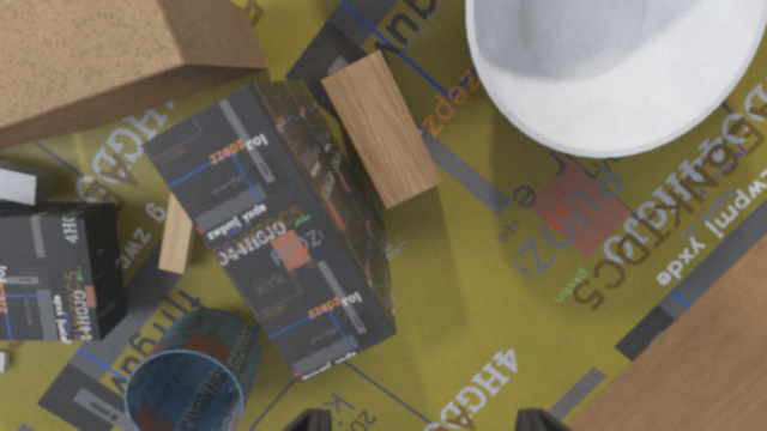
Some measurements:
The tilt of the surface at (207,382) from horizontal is 0°.
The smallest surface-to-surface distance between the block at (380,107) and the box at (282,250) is 1.1 cm.
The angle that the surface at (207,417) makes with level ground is 89°.
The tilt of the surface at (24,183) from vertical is 90°.
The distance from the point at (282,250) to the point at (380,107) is 12.8 cm.
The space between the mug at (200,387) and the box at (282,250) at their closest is 8.0 cm.
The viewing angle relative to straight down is 15°.
